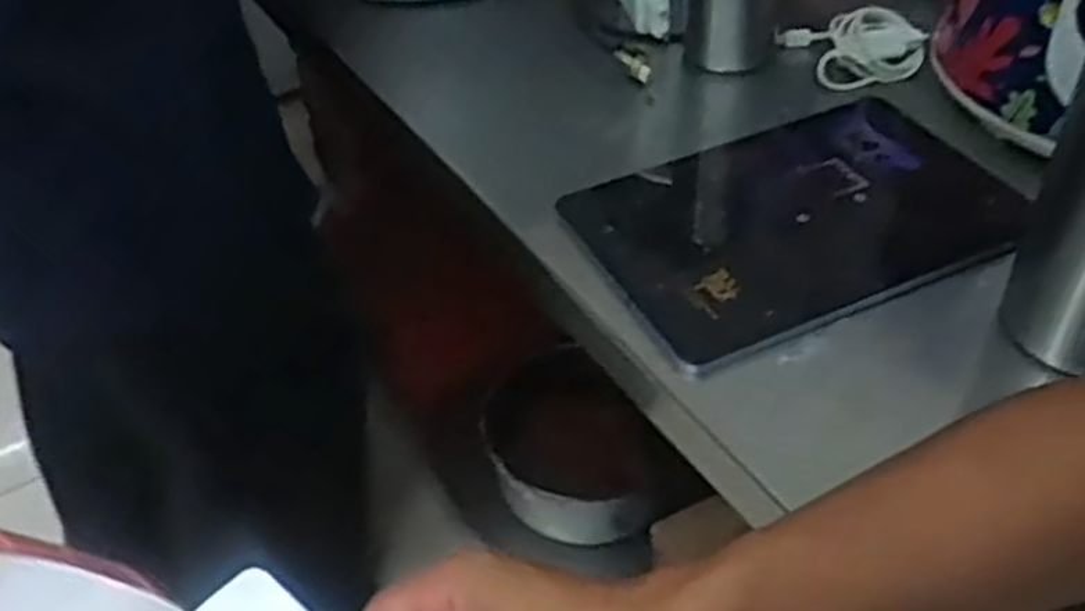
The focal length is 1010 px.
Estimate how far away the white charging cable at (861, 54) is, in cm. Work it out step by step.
Edges: (779, 46), (910, 23)
Physical span ≈ 9.8 cm
Span in pixels = √((910 − 779)² + (46 − 23)²) = 133 px
Distance from the camera = focal length × physical span / span in pixels = 1010 × 9.8 / 133 = 74.4 cm
